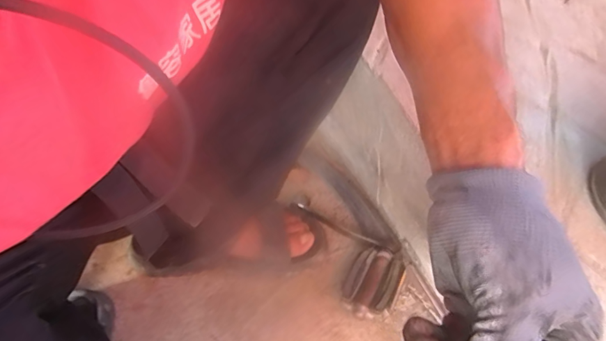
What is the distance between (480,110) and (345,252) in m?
0.393

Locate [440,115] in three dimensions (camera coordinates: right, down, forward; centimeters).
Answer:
(9.1, -3.6, 26.8)

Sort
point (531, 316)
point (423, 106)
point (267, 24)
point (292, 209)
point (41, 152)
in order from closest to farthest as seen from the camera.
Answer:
point (531, 316) < point (41, 152) < point (423, 106) < point (267, 24) < point (292, 209)

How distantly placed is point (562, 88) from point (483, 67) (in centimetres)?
33.1

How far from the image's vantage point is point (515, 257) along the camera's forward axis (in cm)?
20.0

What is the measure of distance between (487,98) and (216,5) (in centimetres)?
18.7

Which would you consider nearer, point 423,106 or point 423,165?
point 423,106

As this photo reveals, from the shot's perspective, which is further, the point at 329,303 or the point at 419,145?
the point at 329,303

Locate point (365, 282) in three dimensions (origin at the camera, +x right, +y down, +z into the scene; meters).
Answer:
(0.084, 0.151, 0.549)

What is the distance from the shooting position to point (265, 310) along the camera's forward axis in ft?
1.795

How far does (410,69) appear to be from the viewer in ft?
1.006

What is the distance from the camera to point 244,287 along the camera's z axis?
0.568 m

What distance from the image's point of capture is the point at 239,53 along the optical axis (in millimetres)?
359

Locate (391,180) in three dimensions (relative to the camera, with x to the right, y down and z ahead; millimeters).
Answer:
(124, 14, 567)

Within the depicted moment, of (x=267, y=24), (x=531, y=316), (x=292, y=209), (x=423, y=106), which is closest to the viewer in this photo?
(x=531, y=316)

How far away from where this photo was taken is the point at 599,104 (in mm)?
504

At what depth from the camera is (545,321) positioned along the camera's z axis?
0.196m

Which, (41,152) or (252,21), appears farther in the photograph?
(252,21)

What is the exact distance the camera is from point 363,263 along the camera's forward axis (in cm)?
57.1

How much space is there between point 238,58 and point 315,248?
32.1 centimetres

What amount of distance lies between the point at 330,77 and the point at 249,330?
340 mm

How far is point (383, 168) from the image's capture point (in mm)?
584

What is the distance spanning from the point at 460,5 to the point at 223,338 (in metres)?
0.460
